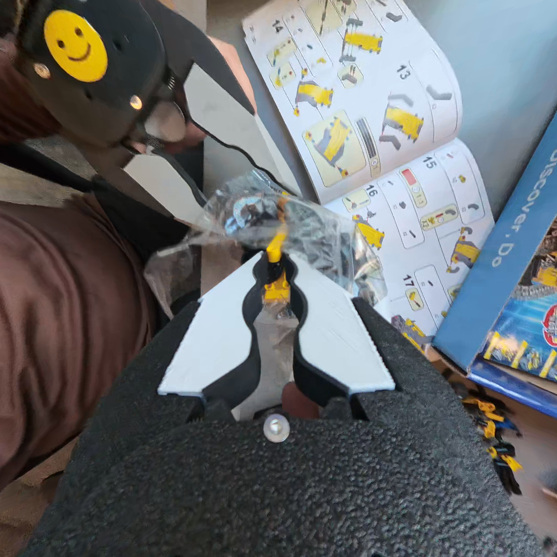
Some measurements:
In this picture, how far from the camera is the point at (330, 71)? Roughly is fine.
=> 0.20 m
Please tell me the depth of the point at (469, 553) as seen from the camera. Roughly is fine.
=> 0.04 m
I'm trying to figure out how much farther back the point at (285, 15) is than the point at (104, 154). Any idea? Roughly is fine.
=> 0.07 m
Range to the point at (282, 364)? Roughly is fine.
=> 0.25 m
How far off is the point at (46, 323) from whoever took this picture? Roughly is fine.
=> 0.25 m
